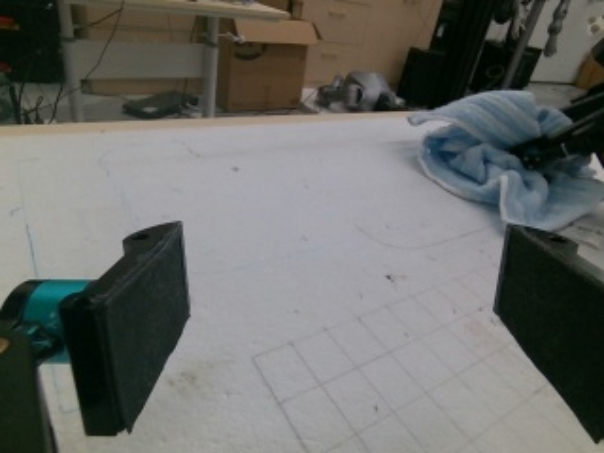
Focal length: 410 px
Operator: Looking at this photo, what's the depth of the towel located at (487, 150)? Answer in a sentence.
Robot: The camera depth at the towel located at (487, 150) is 35.8cm.
Operator: Which has the larger distance to the camera, the point at (523, 384) or the point at (595, 329)? Answer in a sentence.
Robot: For the point at (523, 384) versus the point at (595, 329), the deeper object is the point at (523, 384).
Operator: distance the point at (595, 329) and the point at (123, 268)
Answer in a sentence.
Robot: The direct distance between the point at (595, 329) and the point at (123, 268) works out to 8.3cm.
Operator: Looking at this photo, is the point at (83, 76) or the point at (68, 134) farther from where the picture was taken? Answer in a sentence.
Robot: Of the point at (83, 76) and the point at (68, 134), the more remote from the camera is the point at (83, 76).
Operator: Seen from the camera, which is farther off, the point at (123, 268) or the point at (521, 153)? Answer in a sentence.
Robot: From the camera's viewpoint, the farther of the point at (123, 268) and the point at (521, 153) is the point at (521, 153).
Operator: Give the depth of the point at (180, 144) relative to the camera. Answer in a sentence.
Robot: The camera's distance to the point at (180, 144) comes out to 35.1cm.
